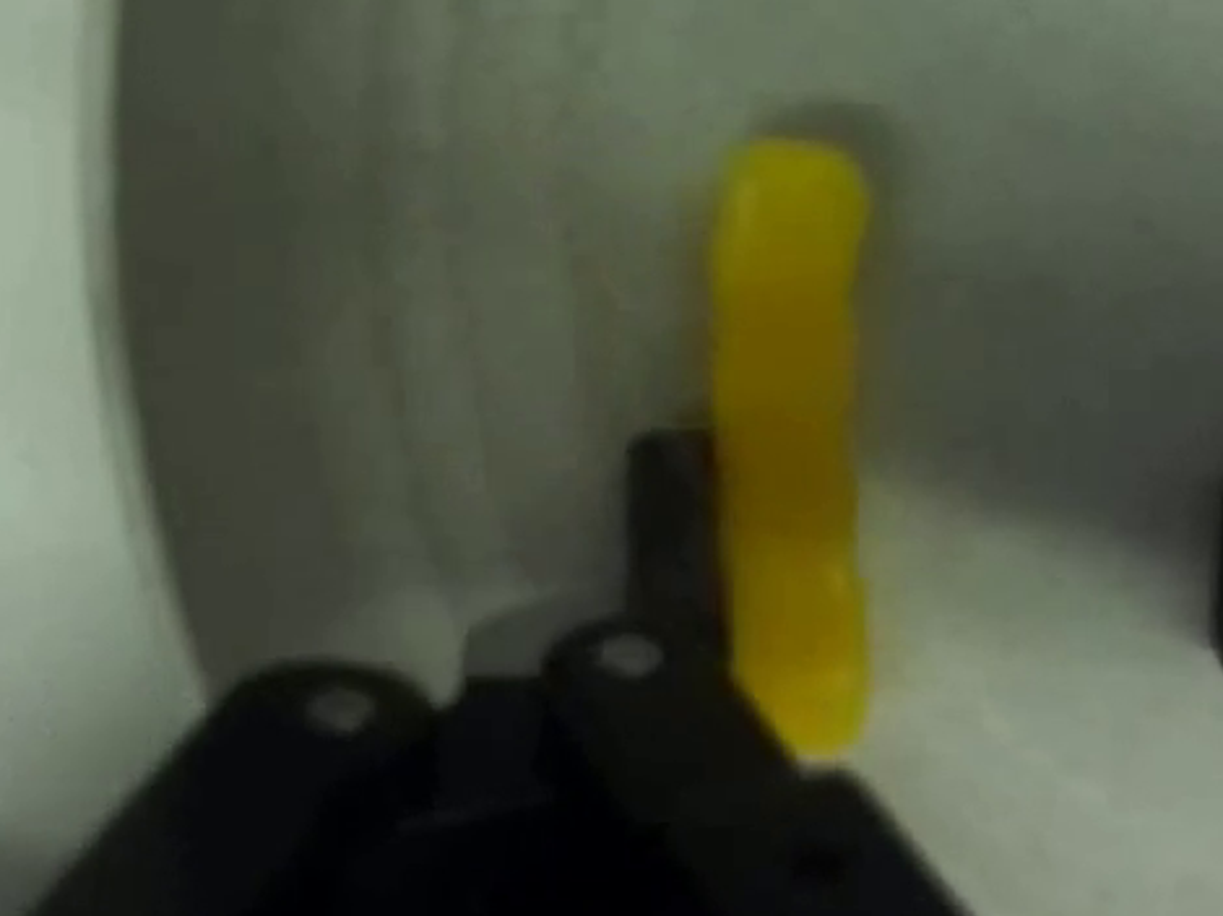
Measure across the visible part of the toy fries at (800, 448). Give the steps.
Physical size ~ 1.2 cm
Opposite edges: (714, 448), (854, 448)
Size in the image = 854 - 714 = 140 px
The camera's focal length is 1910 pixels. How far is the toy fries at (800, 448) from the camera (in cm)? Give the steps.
Depth = focal length * physical size / size in the image = 1910 * 1.2 / 140 = 16.4 cm
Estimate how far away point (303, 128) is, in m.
0.150
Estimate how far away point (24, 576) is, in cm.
17.3
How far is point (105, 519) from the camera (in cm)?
17.2
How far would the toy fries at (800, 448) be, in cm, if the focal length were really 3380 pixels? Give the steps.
Depth = focal length * physical size / size in the image = 3380 * 1.2 / 140 = 29.0 cm
